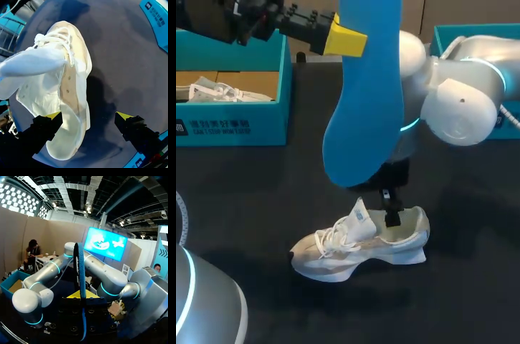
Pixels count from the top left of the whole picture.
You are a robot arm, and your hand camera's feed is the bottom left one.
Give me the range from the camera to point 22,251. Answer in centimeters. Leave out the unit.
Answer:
182
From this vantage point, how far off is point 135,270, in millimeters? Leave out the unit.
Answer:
2460
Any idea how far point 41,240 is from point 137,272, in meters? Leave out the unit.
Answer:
2.87
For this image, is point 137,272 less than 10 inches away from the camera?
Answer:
no
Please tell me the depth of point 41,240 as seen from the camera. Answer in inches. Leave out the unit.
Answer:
93
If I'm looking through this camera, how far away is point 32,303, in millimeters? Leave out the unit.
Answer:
147
